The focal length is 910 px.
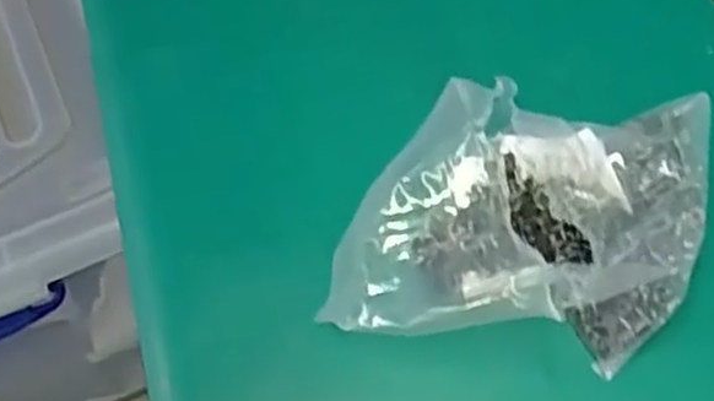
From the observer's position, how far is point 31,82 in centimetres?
90.2

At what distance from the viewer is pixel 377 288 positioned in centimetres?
35.3

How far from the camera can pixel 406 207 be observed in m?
0.369

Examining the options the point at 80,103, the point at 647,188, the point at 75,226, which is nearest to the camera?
the point at 647,188

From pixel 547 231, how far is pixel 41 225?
22.87 inches

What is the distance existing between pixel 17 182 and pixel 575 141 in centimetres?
63.3

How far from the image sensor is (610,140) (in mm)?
387

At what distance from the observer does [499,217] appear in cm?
35.8

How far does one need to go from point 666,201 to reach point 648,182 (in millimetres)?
11

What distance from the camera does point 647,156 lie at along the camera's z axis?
0.376m

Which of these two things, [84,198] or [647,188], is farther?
[84,198]

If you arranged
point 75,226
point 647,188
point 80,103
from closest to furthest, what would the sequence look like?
point 647,188
point 75,226
point 80,103

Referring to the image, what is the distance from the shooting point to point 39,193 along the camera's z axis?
84.9 centimetres

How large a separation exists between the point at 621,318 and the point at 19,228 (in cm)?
62.5

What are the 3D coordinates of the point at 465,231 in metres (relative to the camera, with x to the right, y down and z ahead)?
(0.044, 0.013, 0.371)

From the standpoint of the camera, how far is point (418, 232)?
37.3 centimetres

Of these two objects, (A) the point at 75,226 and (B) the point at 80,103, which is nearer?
(A) the point at 75,226

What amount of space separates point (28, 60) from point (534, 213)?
0.671 m

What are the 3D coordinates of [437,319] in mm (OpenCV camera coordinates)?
(30, 44, 339)

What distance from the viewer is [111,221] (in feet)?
2.722

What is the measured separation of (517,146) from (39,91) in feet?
2.120

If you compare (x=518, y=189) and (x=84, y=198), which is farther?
(x=84, y=198)

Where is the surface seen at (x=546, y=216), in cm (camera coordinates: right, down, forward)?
(7.7, 0.7, 36.9)
